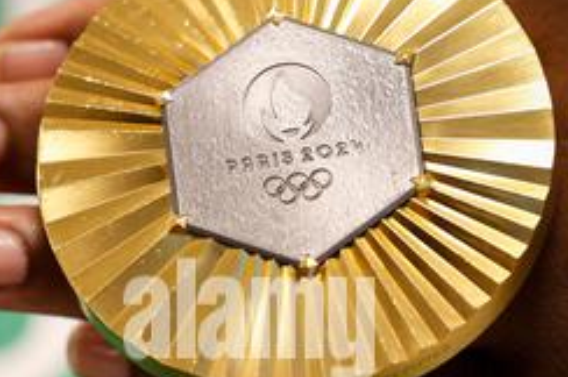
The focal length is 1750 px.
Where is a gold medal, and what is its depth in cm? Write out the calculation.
Pixel: (299, 164)
Endpoints: (52, 238), (545, 89)
Apparent span = √((545 - 52)² + (238 - 89)²) = 515 px
Physical span ≈ 8.5 cm
Distance from the camera = focal length · physical span / apparent span = 1750 · 8.5 / 515 = 28.9 cm
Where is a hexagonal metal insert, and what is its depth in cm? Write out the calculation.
Pixel: (292, 140)
Endpoints: (173, 175), (413, 108)
Apparent span = √((413 - 173)² + (175 - 108)²) = 249 px
Physical span ≈ 4.1 cm
Distance from the camera = focal length · physical span / apparent span = 1750 · 4.1 / 249 = 28.8 cm
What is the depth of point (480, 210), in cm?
28.4
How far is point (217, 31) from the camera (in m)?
0.30
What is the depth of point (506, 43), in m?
0.29
